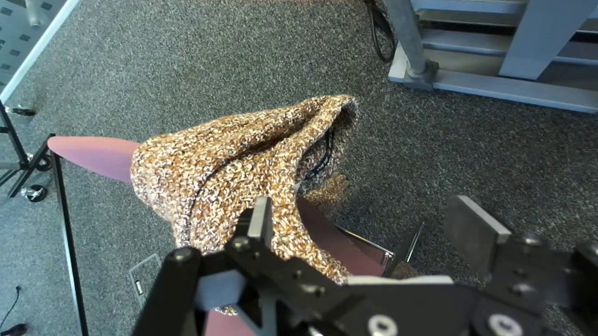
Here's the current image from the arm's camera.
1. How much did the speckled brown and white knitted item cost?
Can't tell from the photo.
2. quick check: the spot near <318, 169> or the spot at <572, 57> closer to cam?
The spot near <318, 169>
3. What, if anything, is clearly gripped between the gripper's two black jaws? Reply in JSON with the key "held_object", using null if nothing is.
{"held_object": null}
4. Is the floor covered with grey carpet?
Yes, the floor is covered with grey carpet.
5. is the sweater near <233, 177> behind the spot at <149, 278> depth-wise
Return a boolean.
False
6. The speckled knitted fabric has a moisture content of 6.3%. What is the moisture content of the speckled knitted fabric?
6.3%
